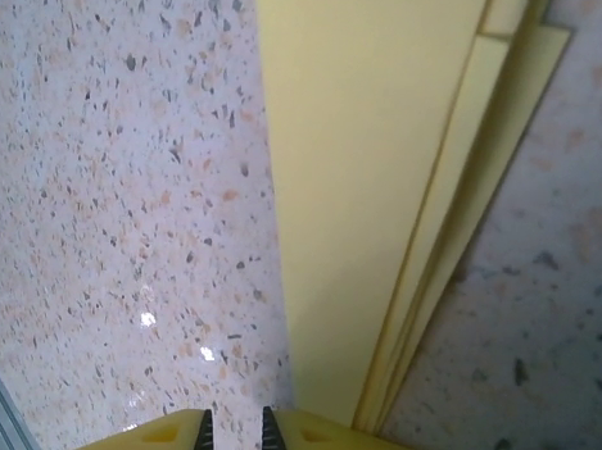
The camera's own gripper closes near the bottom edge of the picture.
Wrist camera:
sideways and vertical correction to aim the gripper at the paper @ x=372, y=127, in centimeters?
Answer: 1.7 centimeters right; 5.7 centimeters up
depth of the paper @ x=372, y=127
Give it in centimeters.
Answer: around 6.7 centimeters
